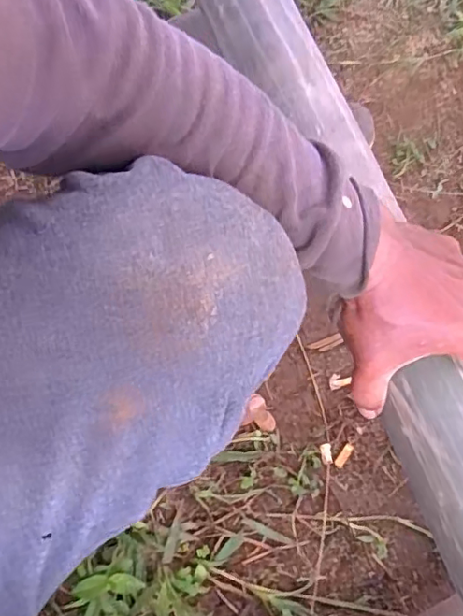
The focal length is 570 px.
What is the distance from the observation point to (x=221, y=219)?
9.18 inches

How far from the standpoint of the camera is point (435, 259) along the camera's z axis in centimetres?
36.4

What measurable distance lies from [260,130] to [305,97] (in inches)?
7.43

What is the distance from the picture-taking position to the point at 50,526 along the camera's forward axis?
0.28 meters

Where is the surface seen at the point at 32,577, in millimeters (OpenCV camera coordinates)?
(-107, 146, 315)

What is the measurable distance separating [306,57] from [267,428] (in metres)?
0.38

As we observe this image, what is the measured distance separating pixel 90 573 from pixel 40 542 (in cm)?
27.3

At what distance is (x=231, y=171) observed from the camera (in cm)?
29.2

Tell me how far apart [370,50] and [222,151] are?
22.66 inches

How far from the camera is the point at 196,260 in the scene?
217 millimetres

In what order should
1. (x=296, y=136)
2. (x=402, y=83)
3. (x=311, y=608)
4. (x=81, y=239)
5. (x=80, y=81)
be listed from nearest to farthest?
(x=81, y=239) → (x=80, y=81) → (x=296, y=136) → (x=311, y=608) → (x=402, y=83)

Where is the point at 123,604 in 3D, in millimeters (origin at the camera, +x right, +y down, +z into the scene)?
(-102, 283, 551)

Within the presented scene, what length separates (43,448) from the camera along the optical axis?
248 millimetres

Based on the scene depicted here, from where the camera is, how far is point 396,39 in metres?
0.76

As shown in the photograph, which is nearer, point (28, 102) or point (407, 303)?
point (28, 102)

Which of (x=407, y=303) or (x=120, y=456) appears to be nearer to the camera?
(x=120, y=456)

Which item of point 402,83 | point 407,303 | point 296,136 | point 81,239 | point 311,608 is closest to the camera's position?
point 81,239

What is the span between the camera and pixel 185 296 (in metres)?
0.21

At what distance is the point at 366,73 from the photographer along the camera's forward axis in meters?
0.75

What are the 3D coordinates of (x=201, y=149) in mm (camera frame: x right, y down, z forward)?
(-15, -79, 282)

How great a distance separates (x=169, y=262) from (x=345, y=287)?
0.533 ft

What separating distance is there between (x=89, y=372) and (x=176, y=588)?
1.363 feet

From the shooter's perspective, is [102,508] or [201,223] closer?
[201,223]
